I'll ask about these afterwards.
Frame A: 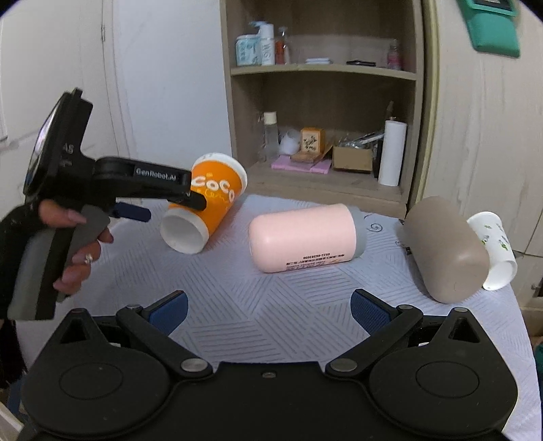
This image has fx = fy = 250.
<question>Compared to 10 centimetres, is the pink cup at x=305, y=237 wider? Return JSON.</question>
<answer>{"result": false}</answer>
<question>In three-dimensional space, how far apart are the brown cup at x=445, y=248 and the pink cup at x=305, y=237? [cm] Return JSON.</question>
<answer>{"result_cm": 13.8}</answer>
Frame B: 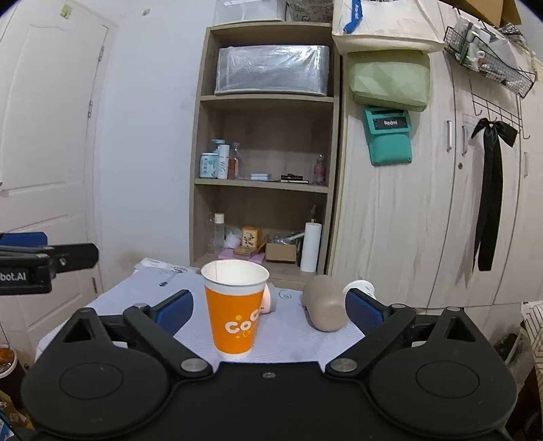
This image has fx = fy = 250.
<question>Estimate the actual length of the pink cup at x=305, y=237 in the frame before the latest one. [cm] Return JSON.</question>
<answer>{"result_cm": 12.0}</answer>
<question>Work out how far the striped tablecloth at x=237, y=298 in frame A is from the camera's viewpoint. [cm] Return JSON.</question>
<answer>{"result_cm": 24.0}</answer>
